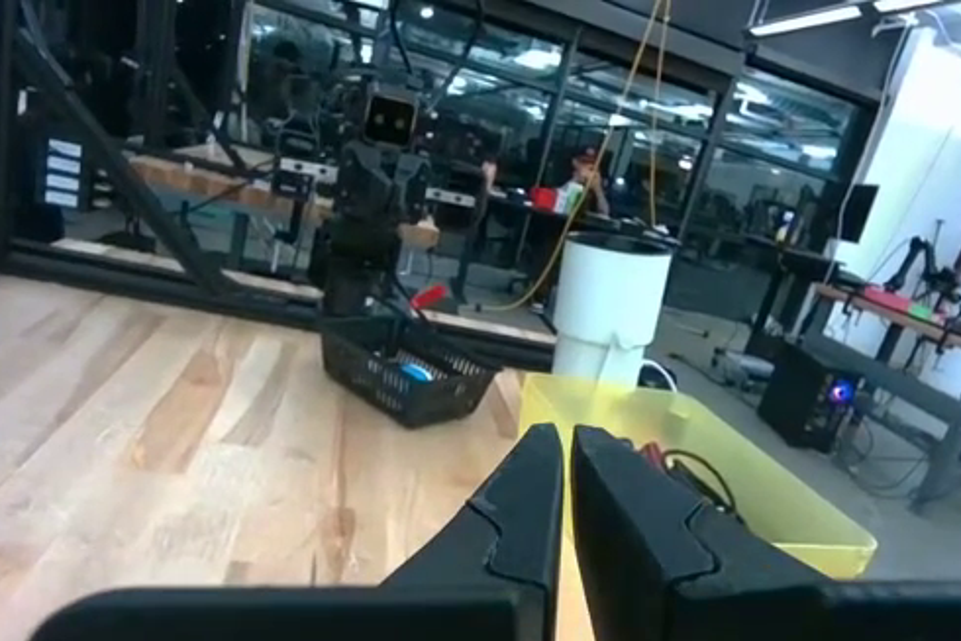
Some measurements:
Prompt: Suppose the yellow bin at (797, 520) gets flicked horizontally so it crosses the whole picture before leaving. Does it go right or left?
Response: left

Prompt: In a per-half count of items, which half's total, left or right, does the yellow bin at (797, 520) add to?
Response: right

